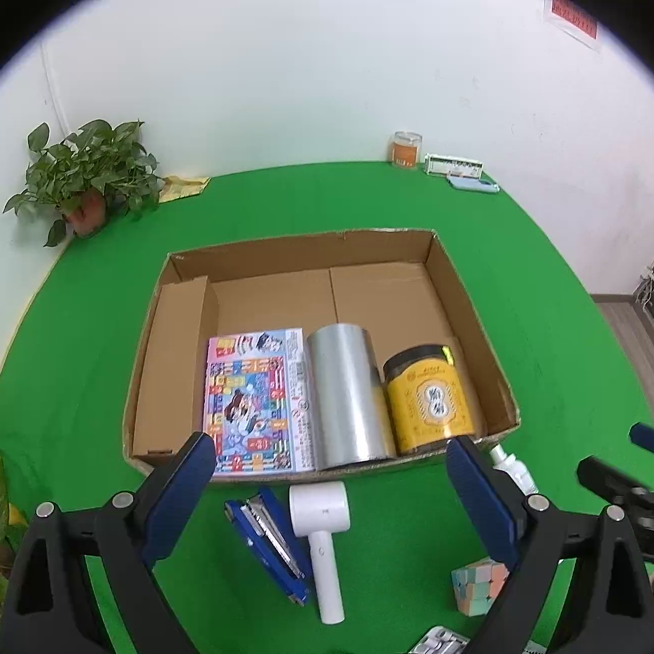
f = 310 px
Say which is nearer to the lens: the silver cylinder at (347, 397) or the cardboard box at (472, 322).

silver cylinder

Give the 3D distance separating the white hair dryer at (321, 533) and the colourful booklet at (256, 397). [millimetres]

174

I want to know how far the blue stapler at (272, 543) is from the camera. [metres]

0.261

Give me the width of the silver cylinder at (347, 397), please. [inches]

3.0

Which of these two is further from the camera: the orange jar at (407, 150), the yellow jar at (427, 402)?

orange jar

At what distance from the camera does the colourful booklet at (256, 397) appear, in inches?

14.1

